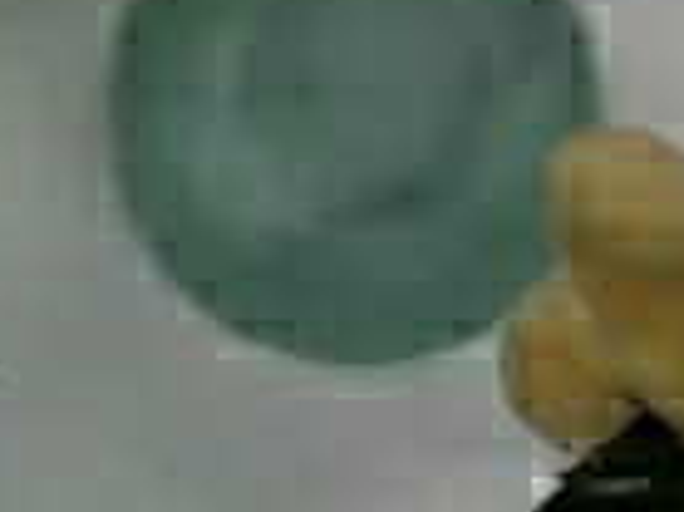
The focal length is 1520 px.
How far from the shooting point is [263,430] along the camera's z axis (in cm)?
45.8

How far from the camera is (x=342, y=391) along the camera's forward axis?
453 mm

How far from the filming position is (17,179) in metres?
0.478

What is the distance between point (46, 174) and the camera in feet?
1.564

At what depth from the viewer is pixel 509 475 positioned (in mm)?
440
